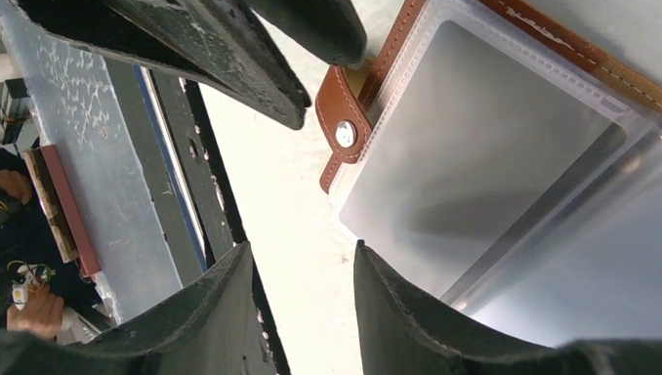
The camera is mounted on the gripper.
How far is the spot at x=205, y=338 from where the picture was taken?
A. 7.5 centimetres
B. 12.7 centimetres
A

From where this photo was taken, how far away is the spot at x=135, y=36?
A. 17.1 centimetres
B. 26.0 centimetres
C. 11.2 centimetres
C

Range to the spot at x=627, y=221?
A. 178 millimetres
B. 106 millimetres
B

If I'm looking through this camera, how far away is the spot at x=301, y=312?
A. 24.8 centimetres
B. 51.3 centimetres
A

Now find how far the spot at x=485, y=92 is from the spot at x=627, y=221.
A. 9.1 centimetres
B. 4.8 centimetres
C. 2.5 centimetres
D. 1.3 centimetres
B

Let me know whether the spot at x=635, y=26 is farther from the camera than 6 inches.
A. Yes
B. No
B

